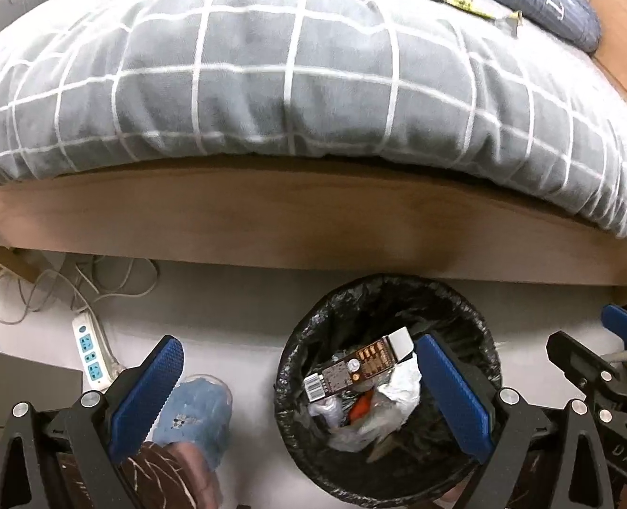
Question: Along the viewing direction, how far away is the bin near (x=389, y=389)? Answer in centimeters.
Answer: 41.9

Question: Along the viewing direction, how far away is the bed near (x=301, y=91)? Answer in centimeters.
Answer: 11.8

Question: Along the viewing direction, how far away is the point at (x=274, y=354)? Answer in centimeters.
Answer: 52.9

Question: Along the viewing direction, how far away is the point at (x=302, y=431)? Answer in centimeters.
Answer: 29.4

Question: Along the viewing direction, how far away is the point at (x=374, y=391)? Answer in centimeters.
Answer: 43.4

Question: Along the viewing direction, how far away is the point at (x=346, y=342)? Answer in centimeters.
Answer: 39.9

